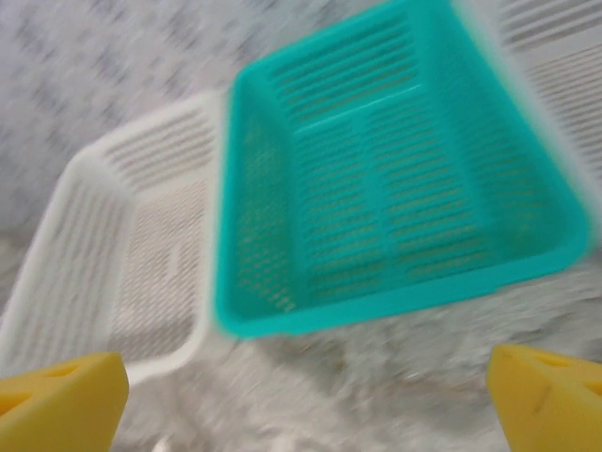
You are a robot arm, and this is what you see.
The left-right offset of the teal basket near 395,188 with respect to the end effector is 0.10m right.
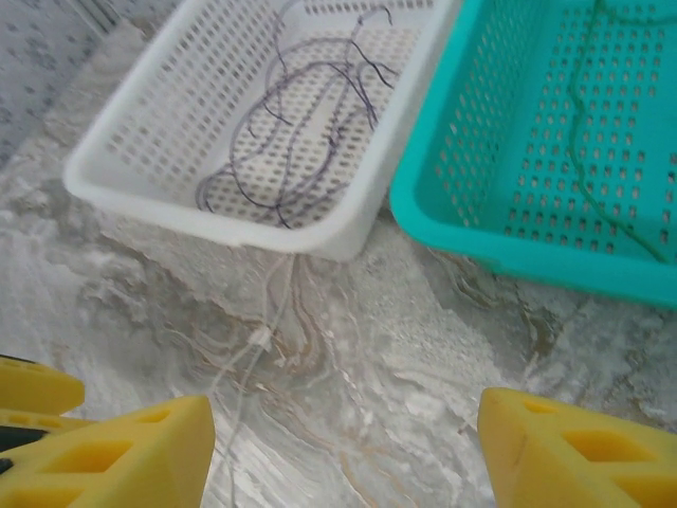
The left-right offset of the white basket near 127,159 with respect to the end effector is 0.19m left.
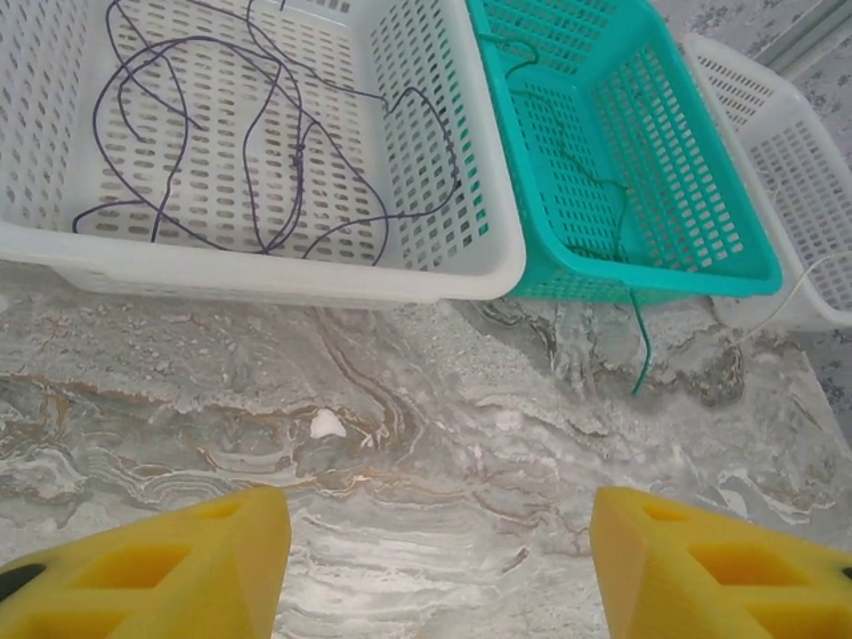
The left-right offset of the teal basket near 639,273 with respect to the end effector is 0.13m right.
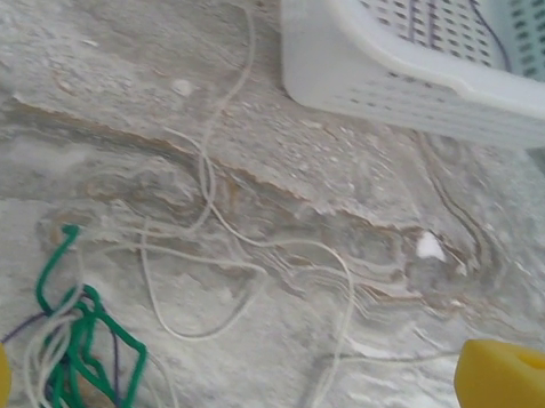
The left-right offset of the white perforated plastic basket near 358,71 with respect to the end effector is 0.06m right.
